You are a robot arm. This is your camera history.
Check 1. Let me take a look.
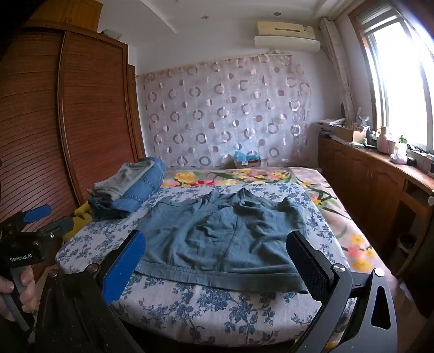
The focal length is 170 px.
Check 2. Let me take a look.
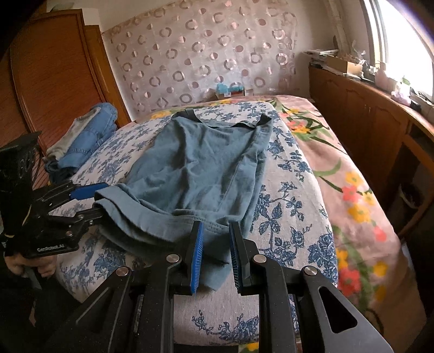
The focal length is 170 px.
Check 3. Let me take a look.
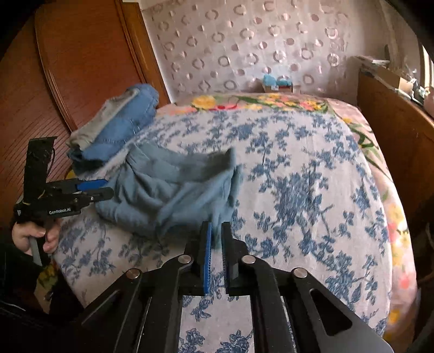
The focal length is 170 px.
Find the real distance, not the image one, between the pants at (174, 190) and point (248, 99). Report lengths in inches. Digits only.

45.3

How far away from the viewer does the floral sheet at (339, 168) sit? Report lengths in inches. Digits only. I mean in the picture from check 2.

21.4

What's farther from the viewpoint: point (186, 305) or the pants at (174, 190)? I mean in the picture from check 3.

pants at (174, 190)

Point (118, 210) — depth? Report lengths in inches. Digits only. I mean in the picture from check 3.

7.9

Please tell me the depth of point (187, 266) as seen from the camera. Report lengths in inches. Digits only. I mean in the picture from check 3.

2.9

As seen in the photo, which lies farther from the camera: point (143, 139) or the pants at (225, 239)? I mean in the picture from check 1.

point (143, 139)

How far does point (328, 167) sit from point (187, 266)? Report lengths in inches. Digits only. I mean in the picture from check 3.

8.9

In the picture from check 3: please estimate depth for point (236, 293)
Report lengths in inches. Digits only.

2.7

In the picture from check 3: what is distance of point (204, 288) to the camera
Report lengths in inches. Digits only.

2.6

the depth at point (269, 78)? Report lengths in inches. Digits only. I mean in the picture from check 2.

64.3

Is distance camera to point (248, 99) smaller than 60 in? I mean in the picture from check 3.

Yes

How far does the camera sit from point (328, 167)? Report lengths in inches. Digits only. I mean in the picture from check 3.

7.9

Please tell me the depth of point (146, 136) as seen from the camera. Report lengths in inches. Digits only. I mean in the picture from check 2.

15.8

